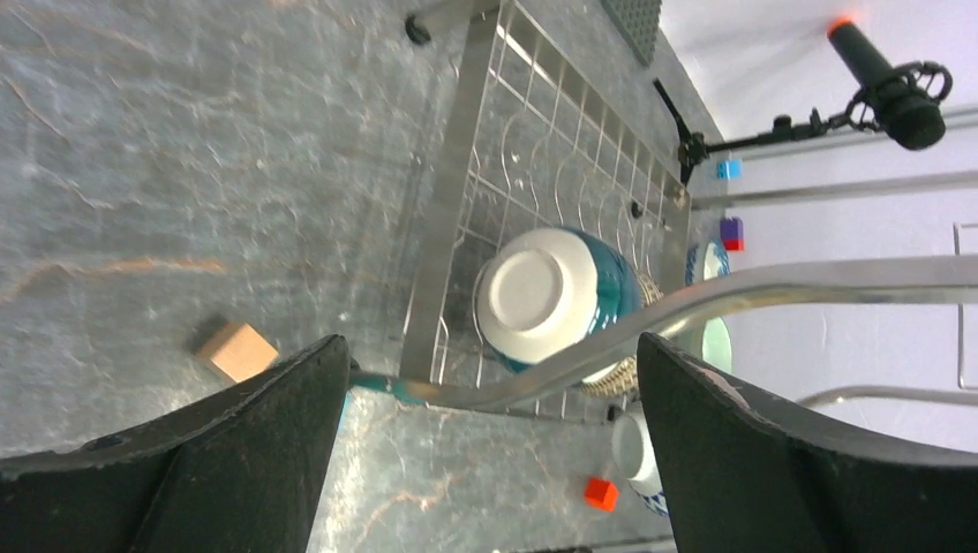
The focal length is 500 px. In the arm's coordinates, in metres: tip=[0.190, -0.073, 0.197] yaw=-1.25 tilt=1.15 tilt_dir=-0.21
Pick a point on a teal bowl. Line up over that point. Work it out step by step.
Teal bowl: pixel (554, 295)
Where the gripper would land: (233, 320)
Offset right in the picture ≈ 0.143 m
Offset up in the picture ≈ 0.012 m
Picture right, in the arm's axes = (cos(yaw), sin(yaw)) = (cos(-1.25), sin(-1.25)) = (0.315, -0.949)
Picture up, in the arm's axes = (-sin(yaw), cos(yaw)) = (0.949, 0.315)
Move = offset right * picture right + offset up * picture up = 0.143 * (0.315, -0.949) + 0.012 * (0.949, 0.315) = (0.056, -0.132) m
New position = tip + move = (0.190, -0.073) + (0.056, -0.132) = (0.246, -0.205) m
Length of the move = sqrt(0.056^2 + (-0.132)^2) = 0.143 m
Already lined up (within 0.02 m)? 0.143 >= 0.02, so no
